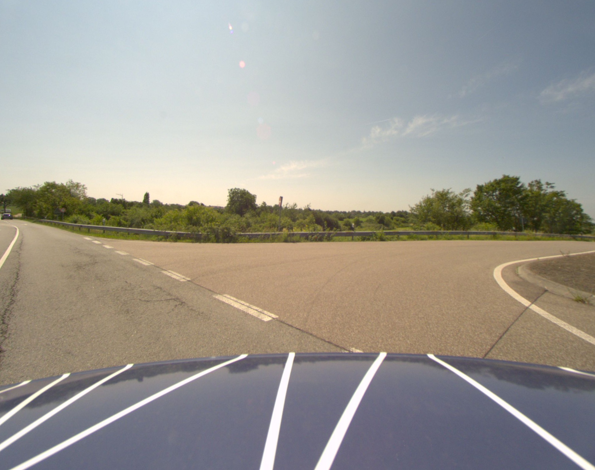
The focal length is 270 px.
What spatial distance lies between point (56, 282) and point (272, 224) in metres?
14.4

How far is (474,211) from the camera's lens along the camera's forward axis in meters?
38.1

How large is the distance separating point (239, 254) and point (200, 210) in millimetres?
11181

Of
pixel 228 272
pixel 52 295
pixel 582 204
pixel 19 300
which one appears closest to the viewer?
pixel 19 300

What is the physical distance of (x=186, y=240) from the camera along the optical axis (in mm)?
15887

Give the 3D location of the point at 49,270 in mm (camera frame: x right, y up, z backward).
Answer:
(-7556, -1063, -8146)

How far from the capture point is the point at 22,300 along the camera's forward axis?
5.29 meters

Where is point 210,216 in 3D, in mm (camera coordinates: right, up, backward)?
(-6793, 1440, -20694)

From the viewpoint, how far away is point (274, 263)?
9.59 m

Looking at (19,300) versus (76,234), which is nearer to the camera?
(19,300)

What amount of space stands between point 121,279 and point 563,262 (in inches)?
557

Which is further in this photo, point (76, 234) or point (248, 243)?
point (76, 234)

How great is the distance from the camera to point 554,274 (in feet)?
24.6

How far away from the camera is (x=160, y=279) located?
7049mm

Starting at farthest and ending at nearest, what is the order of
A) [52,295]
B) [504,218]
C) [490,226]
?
[504,218] > [490,226] > [52,295]

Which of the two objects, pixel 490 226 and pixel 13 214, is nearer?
pixel 490 226

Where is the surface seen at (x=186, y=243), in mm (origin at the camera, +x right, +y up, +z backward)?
(-6391, -481, -15378)

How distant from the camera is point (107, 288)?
6.19m

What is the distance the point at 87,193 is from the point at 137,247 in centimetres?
5470

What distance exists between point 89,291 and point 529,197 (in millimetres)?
44503

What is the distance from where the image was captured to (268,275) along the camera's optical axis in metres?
7.61

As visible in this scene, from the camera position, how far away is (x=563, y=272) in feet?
25.1

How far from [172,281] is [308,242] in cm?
985
